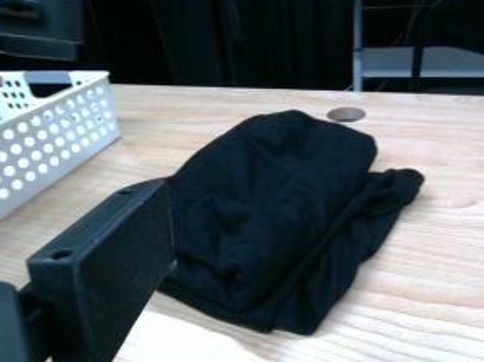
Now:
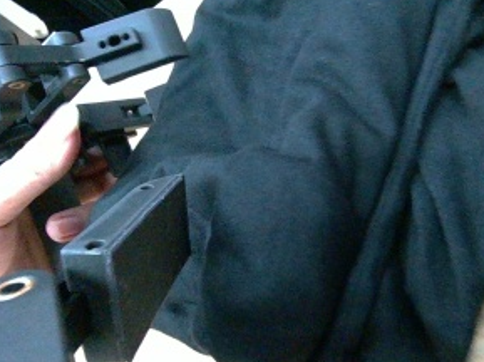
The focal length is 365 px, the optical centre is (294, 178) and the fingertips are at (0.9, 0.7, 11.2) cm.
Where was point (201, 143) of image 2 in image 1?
[218, 192]
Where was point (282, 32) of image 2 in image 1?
[279, 165]
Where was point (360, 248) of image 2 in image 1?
[296, 267]
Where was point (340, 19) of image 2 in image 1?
[316, 177]
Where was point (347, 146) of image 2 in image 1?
[307, 226]
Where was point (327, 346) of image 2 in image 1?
[268, 299]
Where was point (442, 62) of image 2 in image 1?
[350, 214]
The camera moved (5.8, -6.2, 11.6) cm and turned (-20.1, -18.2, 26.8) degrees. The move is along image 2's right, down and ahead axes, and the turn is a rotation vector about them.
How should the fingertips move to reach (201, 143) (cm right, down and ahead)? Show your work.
Match in image 1: (218, 192)
Lens distortion: small
Corrected for the turn = (218, 192) rotated by (20.1, 18.2, -26.8) degrees = (316, 71)
Shift in x = 316 - 201 = 115 px
Pixels from centre = 316 - 294 = 22 px
Depth = (focal length × move right - pixels from centre × move ahead) / shift = (365 × 5.8 - 22 × 11.6) / 115 = (2117 - 255.2) / 115 = 1861.8 / 115 = 16.2 cm
Right of the camera = (x - centre x) × depth / focal length = (201 - 294) × 16.2 / 365 = -4.1 cm
Down from the camera = (y - centre y) × depth / focal length = (143 - 178) × 16.2 / 365 = -1.6 cm
From the fingertips = (right, down, depth) - fingertips = (-4.1, -1.6, 16.2) - (0.9, 0.7, 11.2) = (-5.0, -2.3, 5.0) cm
Would closing now pinch that exact spot? no
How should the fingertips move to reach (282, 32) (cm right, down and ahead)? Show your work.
Match in image 1: (279, 165)
Lens distortion: small
Corrected for the turn = (279, 165) rotated by (20.1, 18.2, -26.8) degrees = (360, 11)
Shift in x = 360 - 282 = 78 px
Pixels from centre = 360 - 294 = 66 px
Depth = (focal length × move right - pixels from centre × move ahead) / shift = (365 × 5.8 - 66 × 11.6) / 78 = (2117 - 765.6) / 78 = 1351.4 / 78 = 17.3 cm
Right of the camera = (x - centre x) × depth / focal length = (282 - 294) × 17.3 / 365 = -0.6 cm
Down from the camera = (y - centre y) × depth / focal length = (32 - 178) × 17.3 / 365 = -6.9 cm
From the fingertips = (right, down, depth) - fingertips = (-0.6, -6.9, 17.3) - (0.9, 0.7, 11.2) = (-1.5, -7.6, 6.1) cm
Would closing now pinch that exact spot? no
